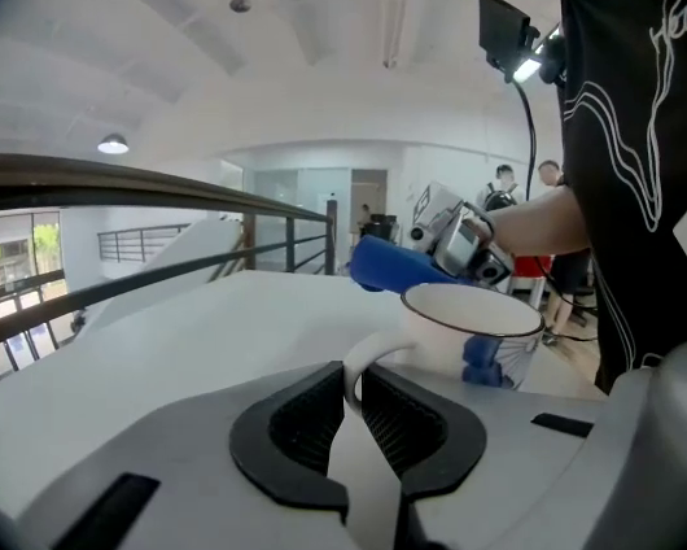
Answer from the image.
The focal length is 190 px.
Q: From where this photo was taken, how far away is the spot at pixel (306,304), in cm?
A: It's about 35.8 cm away.
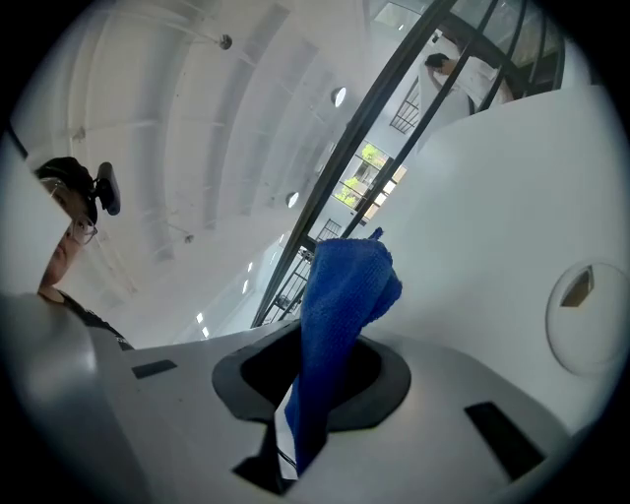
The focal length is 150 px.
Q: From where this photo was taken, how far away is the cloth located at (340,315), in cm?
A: It's about 8.3 cm away.
